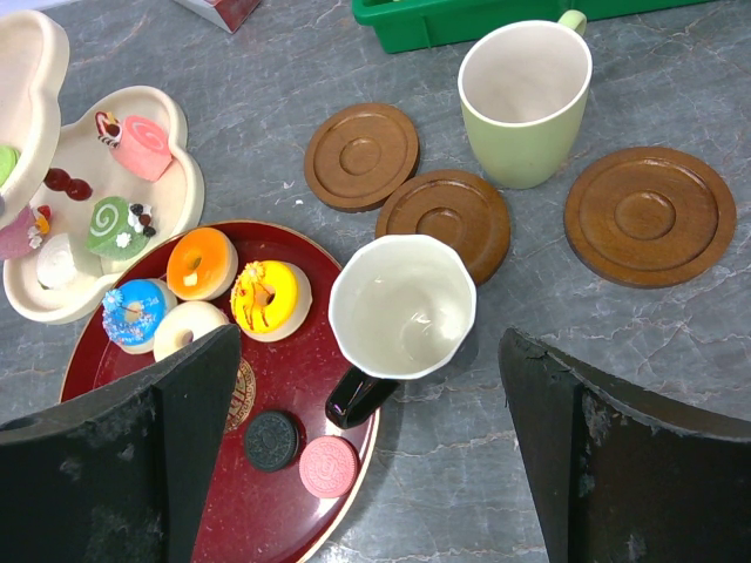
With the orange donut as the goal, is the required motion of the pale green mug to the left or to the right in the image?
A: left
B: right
A

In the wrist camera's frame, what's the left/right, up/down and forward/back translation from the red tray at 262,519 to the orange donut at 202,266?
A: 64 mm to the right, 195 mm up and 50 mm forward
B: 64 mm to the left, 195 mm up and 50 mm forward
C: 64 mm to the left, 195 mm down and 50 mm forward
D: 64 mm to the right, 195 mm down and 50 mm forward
B

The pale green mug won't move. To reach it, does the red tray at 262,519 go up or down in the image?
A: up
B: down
A

